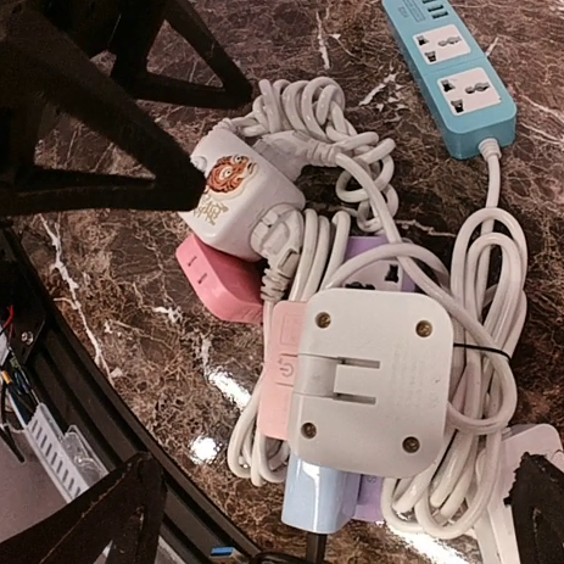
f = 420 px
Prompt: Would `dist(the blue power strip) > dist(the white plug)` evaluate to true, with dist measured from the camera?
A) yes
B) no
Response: A) yes

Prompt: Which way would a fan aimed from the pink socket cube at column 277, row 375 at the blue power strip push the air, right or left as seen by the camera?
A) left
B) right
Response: B) right

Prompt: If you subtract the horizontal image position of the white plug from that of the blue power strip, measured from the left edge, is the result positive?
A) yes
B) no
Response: A) yes

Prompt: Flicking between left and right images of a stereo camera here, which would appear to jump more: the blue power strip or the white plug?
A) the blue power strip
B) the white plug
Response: B) the white plug

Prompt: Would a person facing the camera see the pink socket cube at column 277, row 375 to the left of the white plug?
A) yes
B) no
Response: B) no

